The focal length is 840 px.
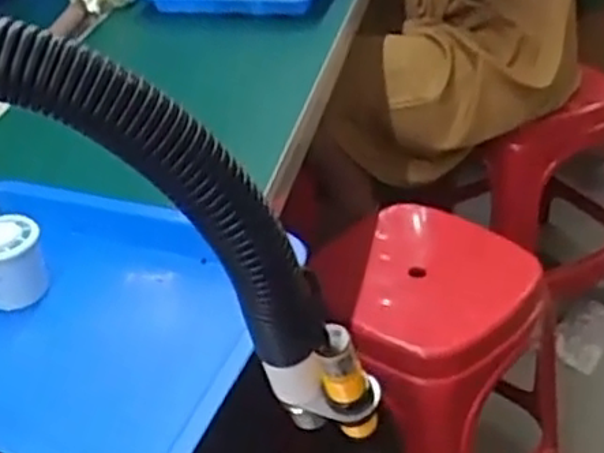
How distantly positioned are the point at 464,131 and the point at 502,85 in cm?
9.7

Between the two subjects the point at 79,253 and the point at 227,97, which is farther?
the point at 227,97

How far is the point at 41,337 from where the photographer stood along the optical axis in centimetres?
65.5

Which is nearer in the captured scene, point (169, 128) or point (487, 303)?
point (169, 128)

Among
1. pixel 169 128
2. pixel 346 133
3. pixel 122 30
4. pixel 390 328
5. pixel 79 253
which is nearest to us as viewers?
pixel 169 128

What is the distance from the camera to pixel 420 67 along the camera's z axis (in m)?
1.342

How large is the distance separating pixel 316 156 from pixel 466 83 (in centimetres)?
27.6

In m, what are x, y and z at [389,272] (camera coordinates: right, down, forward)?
(0.113, 0.059, 1.117)

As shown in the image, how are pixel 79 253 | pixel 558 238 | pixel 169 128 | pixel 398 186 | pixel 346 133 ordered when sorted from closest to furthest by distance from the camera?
pixel 169 128 → pixel 79 253 → pixel 346 133 → pixel 398 186 → pixel 558 238

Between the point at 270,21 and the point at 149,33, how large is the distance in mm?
191

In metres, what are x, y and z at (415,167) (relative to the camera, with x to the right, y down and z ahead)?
(0.191, -0.102, 1.445)

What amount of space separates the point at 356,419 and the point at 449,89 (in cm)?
103.8

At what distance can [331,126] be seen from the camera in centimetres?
134.2

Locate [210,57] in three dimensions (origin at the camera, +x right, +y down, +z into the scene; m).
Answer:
(-0.143, -0.264, 1.299)

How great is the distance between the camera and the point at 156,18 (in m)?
1.185

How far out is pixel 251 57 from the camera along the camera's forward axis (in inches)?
51.04

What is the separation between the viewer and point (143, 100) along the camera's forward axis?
0.285 metres

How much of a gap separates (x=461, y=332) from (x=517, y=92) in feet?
1.636

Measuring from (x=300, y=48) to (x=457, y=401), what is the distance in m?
0.564

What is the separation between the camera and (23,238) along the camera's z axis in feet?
2.083

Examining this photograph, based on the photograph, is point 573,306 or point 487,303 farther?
point 573,306

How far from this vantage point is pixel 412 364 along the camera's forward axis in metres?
1.003

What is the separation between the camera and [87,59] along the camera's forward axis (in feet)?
0.903
